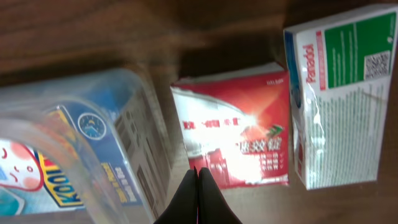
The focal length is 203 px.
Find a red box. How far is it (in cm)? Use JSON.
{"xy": [233, 128], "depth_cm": 12.9}
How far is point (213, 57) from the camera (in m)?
0.14
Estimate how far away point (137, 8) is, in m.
0.13
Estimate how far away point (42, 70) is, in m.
0.15
